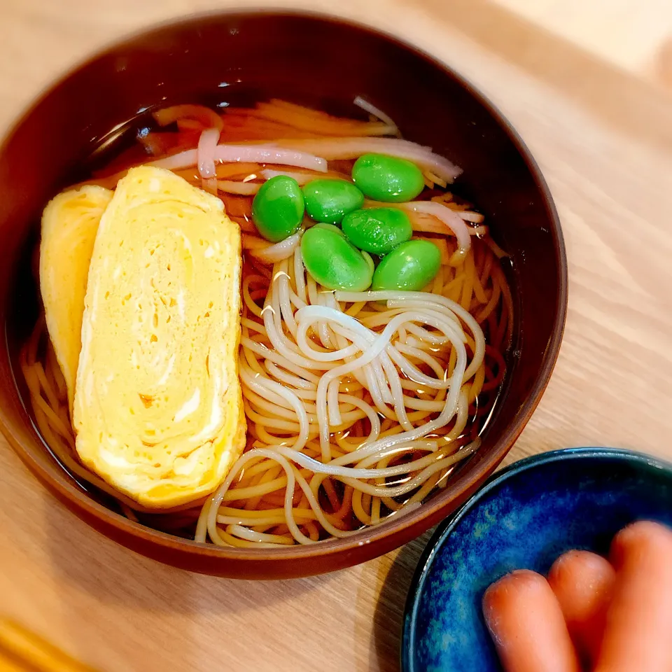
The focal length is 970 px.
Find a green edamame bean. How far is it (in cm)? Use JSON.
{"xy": [388, 178], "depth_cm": 21.2}
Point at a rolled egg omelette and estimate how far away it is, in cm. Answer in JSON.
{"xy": [149, 337], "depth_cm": 19.5}
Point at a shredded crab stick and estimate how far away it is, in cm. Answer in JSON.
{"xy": [380, 148], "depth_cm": 22.1}
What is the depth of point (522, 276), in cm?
20.9
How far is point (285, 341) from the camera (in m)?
0.207
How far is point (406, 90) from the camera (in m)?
0.213
